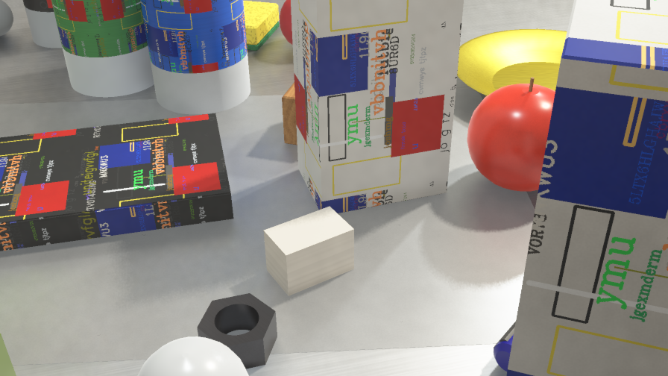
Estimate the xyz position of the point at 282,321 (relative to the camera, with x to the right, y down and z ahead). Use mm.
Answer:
(-30, 80, 438)

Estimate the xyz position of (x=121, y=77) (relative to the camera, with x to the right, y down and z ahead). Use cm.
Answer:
(-19.6, -10.3, 68.1)

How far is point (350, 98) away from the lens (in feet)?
1.57

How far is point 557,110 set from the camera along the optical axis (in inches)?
8.51

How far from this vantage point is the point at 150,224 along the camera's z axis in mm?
512

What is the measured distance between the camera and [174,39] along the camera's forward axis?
61.9 centimetres

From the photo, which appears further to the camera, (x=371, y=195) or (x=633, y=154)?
(x=371, y=195)

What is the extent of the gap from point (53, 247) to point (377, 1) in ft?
0.89

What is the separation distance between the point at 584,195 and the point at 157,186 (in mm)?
356

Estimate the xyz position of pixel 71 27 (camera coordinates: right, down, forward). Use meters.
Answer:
(-0.234, -0.143, 0.655)

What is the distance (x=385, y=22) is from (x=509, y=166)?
138 millimetres

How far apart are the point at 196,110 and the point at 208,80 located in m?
0.03

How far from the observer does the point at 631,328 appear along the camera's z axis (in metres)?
0.25

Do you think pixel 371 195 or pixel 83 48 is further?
pixel 83 48

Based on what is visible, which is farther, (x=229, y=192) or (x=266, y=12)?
(x=266, y=12)

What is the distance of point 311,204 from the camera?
1.770 feet

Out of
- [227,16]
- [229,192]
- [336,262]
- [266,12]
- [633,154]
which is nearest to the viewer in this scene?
[633,154]

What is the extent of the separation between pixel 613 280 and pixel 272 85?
0.51 m

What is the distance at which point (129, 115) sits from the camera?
658mm

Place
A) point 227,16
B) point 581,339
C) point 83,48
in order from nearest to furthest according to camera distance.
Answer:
1. point 581,339
2. point 227,16
3. point 83,48

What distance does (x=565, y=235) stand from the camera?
23.8cm

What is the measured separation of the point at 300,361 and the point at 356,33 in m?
0.20

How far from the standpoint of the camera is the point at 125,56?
0.67 metres
